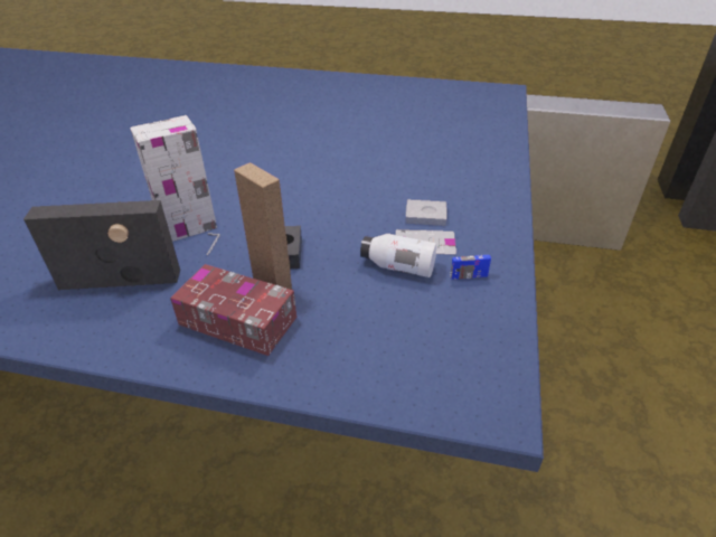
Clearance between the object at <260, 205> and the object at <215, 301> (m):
0.020
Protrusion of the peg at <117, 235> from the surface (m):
0.007
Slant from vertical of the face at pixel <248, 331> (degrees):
0
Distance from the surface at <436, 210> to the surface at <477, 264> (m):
0.147
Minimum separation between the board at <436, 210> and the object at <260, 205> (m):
0.219
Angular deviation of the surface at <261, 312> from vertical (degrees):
90
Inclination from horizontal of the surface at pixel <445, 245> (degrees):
0
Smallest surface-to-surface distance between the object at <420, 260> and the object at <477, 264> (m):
0.025
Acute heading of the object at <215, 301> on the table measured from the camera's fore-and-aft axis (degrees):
66
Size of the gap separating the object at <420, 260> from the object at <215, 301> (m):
0.127
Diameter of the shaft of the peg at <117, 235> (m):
0.021
